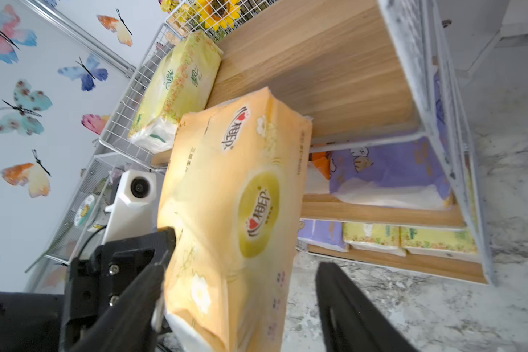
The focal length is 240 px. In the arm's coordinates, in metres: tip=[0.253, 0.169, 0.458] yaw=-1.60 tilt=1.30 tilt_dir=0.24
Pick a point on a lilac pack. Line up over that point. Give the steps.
Lilac pack: pixel (321, 231)
Spot straight below the gripper: (292, 299)
Error right in the image ≈ -0.121 m (as if seen from straight overhead; perspective puts the point's pixel right of the landing spot)
Error up in the image ≈ 0.173 m
Image right, in the arm's axes = (cos(yaw), sin(yaw)) = (cos(-1.60), sin(-1.60)) = (-0.029, -1.000)
Image up, in the arm's axes = (-sin(yaw), cos(yaw)) = (1.000, -0.029)
Move = error right × image right + error up × image up = -0.121 × (-0.029, -1.000) + 0.173 × (1.000, -0.029) = (0.177, 0.116) m
Goal = tip + move = (0.253, 0.169) + (0.177, 0.116) = (0.430, 0.285) m
Distance to move = √(0.177² + 0.116²) = 0.212 m
Lined up before moving (within 0.02 m)? 0.212 ≥ 0.02, so no
